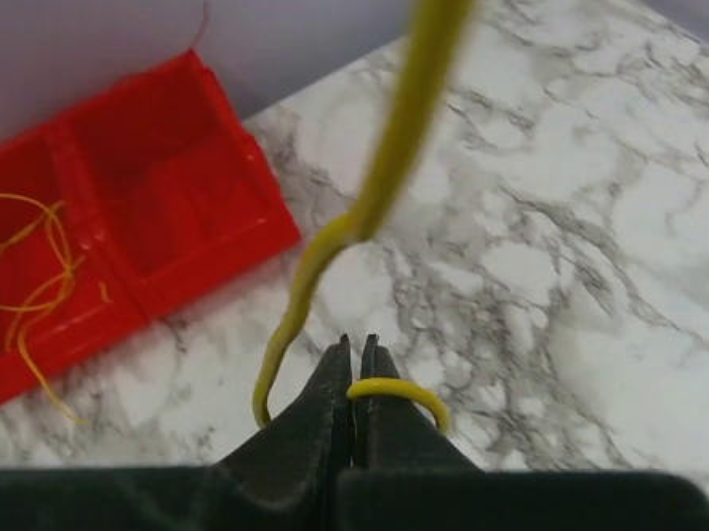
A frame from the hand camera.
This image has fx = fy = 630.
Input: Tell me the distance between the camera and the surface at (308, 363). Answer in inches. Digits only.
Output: 16.7
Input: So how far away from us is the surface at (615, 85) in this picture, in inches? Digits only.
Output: 19.7
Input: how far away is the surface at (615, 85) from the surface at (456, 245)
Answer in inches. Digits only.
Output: 7.7
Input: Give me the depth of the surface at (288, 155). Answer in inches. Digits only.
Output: 20.9
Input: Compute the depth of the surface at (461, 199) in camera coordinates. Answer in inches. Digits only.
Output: 18.5
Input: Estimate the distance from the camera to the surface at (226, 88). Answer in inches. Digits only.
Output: 22.1
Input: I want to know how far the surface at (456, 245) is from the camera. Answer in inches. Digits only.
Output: 17.7
